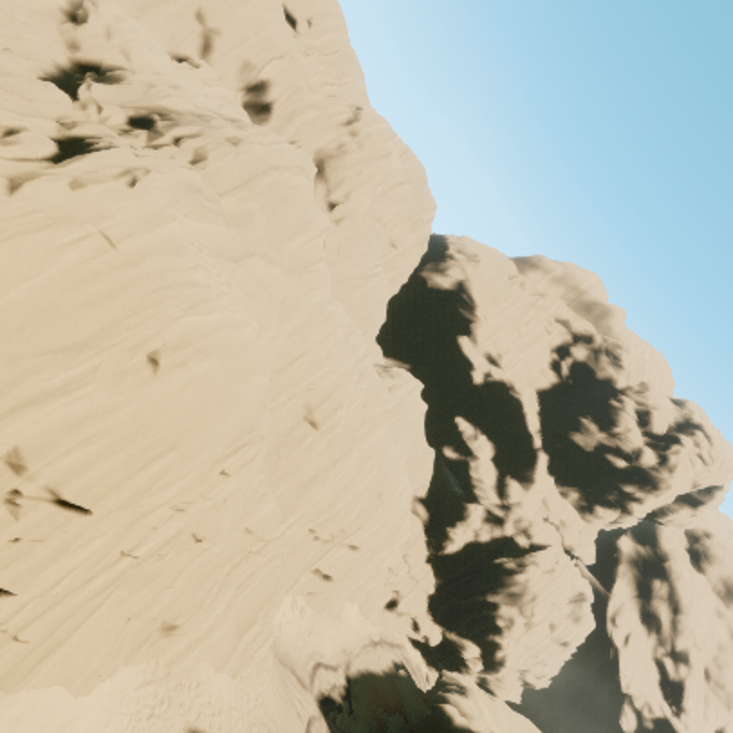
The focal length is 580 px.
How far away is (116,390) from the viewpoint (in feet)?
43.1

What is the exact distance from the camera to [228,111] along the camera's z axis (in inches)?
1308

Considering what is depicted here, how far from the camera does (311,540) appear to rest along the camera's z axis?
3570cm

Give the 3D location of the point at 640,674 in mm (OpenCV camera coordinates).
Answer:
(29930, 33693, 60973)

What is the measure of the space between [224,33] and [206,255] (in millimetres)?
25547

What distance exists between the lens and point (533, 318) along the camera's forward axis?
64.7 meters

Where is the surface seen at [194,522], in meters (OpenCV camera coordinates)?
(-5.46, 4.99, 18.20)

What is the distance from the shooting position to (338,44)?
48.7 m

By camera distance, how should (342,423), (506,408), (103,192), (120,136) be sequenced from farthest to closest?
(506,408) > (342,423) > (120,136) > (103,192)

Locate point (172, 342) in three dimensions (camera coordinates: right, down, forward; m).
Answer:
(-4.71, -0.56, 14.18)

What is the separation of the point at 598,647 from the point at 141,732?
58.4 meters

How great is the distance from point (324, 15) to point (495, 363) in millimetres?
35289

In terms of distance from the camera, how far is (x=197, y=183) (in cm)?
1812

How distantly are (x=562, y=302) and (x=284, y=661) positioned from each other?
171 ft

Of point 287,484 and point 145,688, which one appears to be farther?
point 287,484

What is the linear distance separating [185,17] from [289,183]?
19.1m

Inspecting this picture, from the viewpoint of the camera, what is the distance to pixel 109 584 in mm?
17003

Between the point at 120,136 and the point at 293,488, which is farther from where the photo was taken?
the point at 293,488

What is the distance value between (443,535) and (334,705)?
22.8 m

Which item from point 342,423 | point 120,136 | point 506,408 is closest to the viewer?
point 120,136

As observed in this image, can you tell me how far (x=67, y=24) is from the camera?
25349mm

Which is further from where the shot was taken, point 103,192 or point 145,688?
point 145,688

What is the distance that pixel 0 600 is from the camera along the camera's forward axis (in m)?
13.4
